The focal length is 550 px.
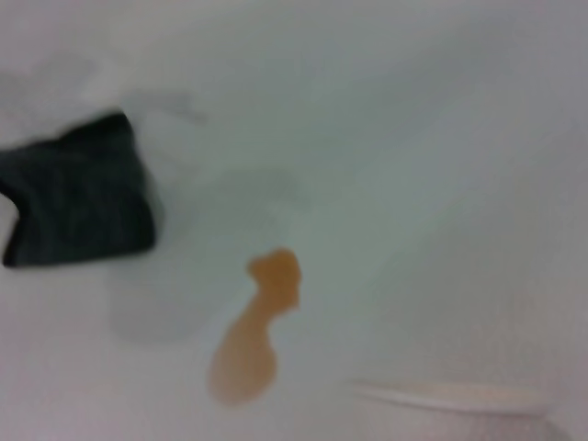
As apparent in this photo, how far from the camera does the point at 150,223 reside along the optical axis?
33.8 centimetres

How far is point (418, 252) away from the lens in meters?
0.308

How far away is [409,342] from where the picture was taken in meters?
0.280

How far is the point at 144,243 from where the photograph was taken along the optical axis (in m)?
0.335

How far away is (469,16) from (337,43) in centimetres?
9.7

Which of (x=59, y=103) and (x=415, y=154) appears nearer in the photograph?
(x=415, y=154)

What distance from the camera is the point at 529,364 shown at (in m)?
0.264

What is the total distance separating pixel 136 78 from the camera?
17.23 inches

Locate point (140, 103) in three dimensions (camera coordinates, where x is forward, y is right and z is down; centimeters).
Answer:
(42.0, -12.0, -8.9)

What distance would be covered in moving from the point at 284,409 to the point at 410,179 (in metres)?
0.154

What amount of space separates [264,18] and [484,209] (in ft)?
0.815

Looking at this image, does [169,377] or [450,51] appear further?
[450,51]

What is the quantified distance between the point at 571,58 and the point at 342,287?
222mm

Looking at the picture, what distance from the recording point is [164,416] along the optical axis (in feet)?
0.928

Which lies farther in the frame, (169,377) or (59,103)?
(59,103)

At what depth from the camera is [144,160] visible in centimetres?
38.6

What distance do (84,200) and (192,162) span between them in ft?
0.242

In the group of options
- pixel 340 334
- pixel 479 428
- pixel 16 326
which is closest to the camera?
pixel 479 428

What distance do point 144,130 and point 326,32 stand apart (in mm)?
157

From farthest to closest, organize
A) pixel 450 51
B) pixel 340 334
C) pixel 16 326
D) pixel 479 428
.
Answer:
1. pixel 450 51
2. pixel 16 326
3. pixel 340 334
4. pixel 479 428

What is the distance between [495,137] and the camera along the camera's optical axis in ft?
1.133

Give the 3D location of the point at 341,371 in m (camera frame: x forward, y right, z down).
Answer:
(0.278, 0.021, 0.075)

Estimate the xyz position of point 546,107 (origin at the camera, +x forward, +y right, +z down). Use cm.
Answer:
(35.1, 15.4, -7.2)
